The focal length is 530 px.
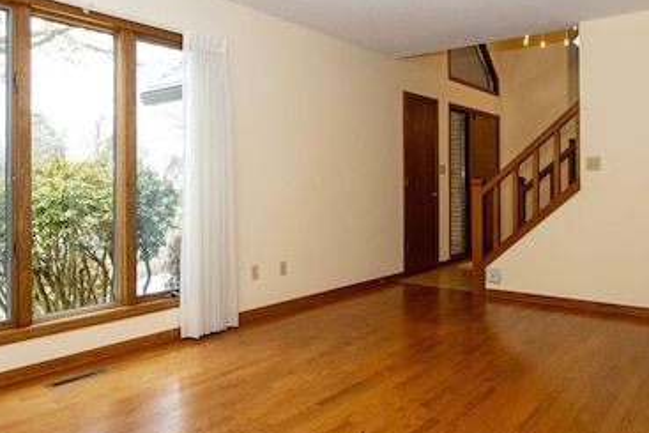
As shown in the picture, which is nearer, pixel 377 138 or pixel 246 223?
pixel 246 223

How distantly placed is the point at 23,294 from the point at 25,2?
5.66 feet

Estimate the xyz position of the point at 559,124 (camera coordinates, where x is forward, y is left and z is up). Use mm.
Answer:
(4968, -2296, 903)

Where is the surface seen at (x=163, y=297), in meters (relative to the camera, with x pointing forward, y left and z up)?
(4.03, 1.19, -0.59)

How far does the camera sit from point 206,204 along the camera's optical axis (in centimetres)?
399

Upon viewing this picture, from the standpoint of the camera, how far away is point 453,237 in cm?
735

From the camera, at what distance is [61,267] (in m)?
3.53

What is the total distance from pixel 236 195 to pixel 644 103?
360 cm

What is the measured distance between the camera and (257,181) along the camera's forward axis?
457 centimetres

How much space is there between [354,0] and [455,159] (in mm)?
3620

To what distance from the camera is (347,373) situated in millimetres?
3228

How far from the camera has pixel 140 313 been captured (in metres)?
3.82

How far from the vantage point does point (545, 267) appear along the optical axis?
16.3ft

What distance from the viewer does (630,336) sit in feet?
12.8

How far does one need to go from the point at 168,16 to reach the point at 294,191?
6.09ft

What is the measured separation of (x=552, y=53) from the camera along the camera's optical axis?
748 cm

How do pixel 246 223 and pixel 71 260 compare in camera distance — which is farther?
pixel 246 223

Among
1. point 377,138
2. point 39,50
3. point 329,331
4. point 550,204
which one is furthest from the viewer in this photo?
point 377,138

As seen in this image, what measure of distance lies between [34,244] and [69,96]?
97 centimetres

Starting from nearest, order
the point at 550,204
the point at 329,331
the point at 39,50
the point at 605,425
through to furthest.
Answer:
the point at 605,425
the point at 39,50
the point at 329,331
the point at 550,204

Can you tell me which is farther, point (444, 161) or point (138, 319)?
point (444, 161)

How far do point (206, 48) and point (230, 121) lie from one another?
1.91 ft

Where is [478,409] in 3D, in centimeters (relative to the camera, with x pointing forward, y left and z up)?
(267, -78, -96)
